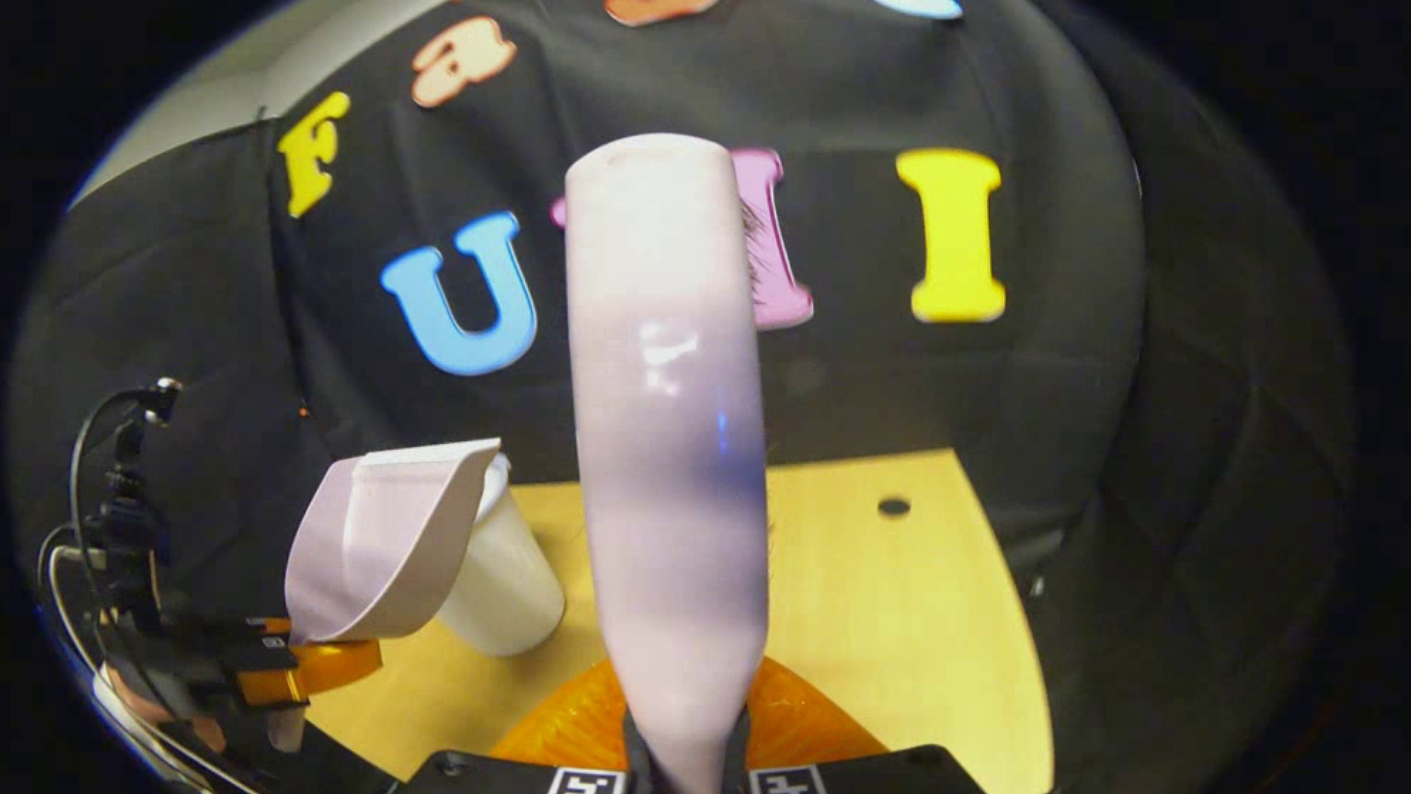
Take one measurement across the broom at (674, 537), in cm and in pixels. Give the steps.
Real size ≈ 3.4 cm
Endpoints: (589, 543), (767, 531)
Size in pixels = sqrt((767 - 589)^2 + (543 - 531)^2) = 178 px
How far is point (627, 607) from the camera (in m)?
0.08
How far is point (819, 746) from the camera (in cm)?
7.2
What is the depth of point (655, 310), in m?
0.07
